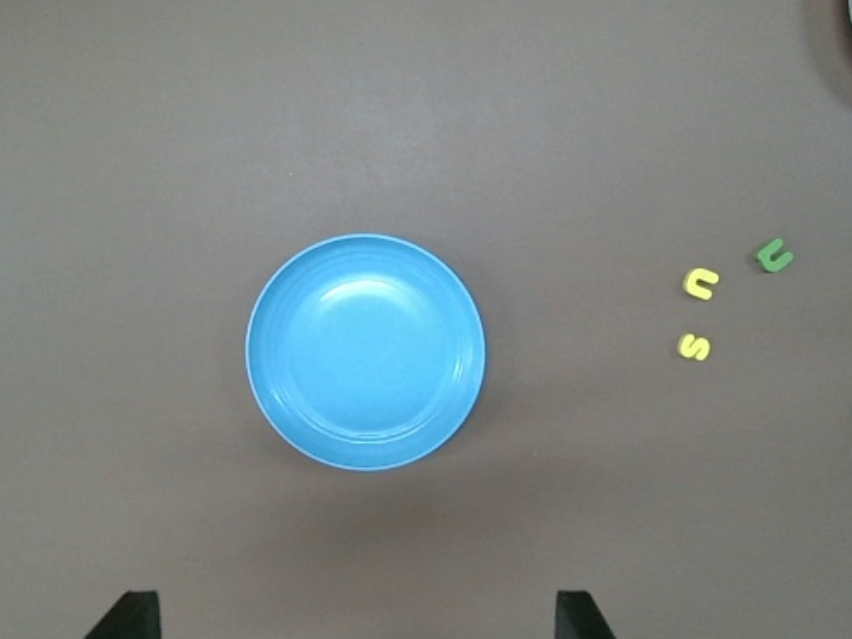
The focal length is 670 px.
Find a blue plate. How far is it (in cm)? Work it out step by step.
Location: (364, 335)
Edge pixels: (246, 352), (484, 352)
Apparent size = 484 - 246 = 238 px
True size ≈ 19.6 cm
Depth = focal length * true size / apparent size = 670 * 19.6 / 238 = 55.2 cm
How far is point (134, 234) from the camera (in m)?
0.566
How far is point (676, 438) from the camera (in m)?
0.587
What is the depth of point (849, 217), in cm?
55.9
